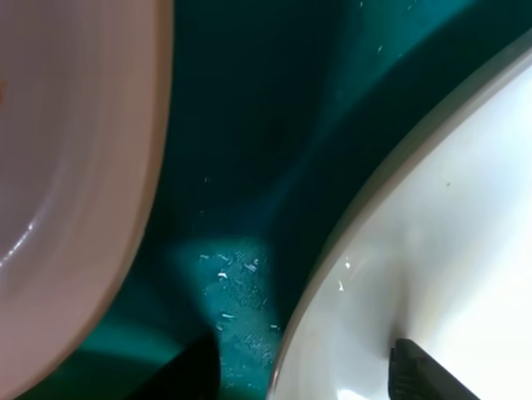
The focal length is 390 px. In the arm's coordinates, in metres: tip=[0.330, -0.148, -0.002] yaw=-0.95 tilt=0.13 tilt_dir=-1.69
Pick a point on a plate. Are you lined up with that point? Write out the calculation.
Plate: pixel (30, 222)
Spot straight below the gripper: (300, 347)
Gap right in the image ≈ -0.048 m
Gap up in the image ≈ 0.042 m
Image right, in the arm's axes = (cos(yaw), sin(yaw)) = (cos(-0.95), sin(-0.95)) = (0.582, -0.813)
Image up, in the arm's axes = (-sin(yaw), cos(yaw)) = (0.813, 0.582)
Move = gap right × image right + gap up × image up = -0.048 × (0.582, -0.813) + 0.042 × (0.813, 0.582) = (0.006, 0.063) m
Target = tip + move = (0.330, -0.148) + (0.006, 0.063) = (0.336, -0.085) m
Distance to move = √(0.006² + 0.063²) = 0.063 m
Lined up (within 0.02 m)? 0.063 ≥ 0.02, so no
